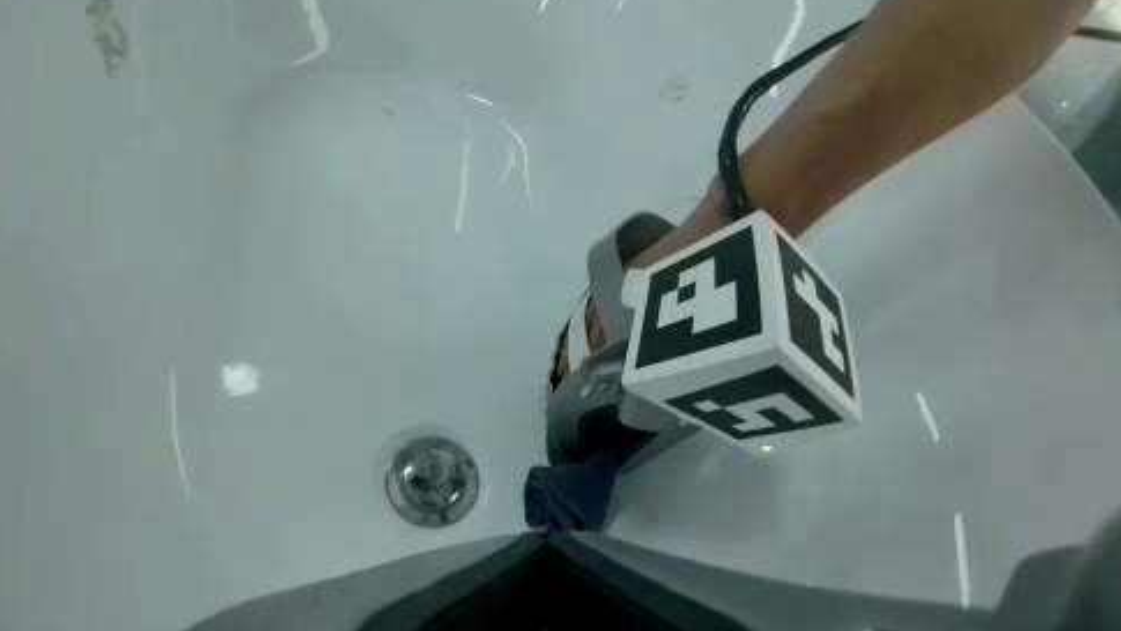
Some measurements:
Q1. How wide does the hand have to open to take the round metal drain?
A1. Best guess: 6.7 centimetres.

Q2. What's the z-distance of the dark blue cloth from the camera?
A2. Depth: 21.9 centimetres.

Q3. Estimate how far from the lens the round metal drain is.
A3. 24.7 centimetres.

